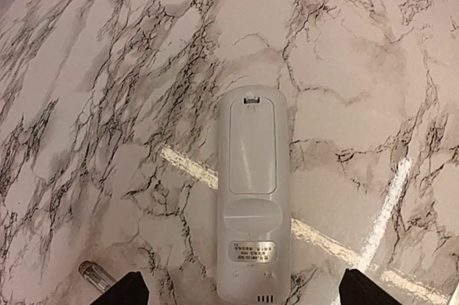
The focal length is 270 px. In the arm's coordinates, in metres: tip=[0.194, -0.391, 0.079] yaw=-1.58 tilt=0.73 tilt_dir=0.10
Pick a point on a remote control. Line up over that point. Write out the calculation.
Remote control: pixel (251, 191)
Spot straight below the gripper: (253, 269)
Error right in the image ≈ 0.001 m
Error up in the image ≈ 0.046 m
Image right, in the arm's axes = (cos(yaw), sin(yaw)) = (cos(-1.58), sin(-1.58)) = (-0.009, -1.000)
Image up, in the arm's axes = (-sin(yaw), cos(yaw)) = (1.000, -0.009)
Move = error right × image right + error up × image up = 0.001 × (-0.009, -1.000) + 0.046 × (1.000, -0.009) = (0.046, -0.001) m
New position = tip + move = (0.194, -0.391) + (0.046, -0.001) = (0.240, -0.392) m
Length of the move = √(0.046² + (-0.001)²) = 0.046 m
Already lined up (within 0.02 m)? 0.046 ≥ 0.02, so no
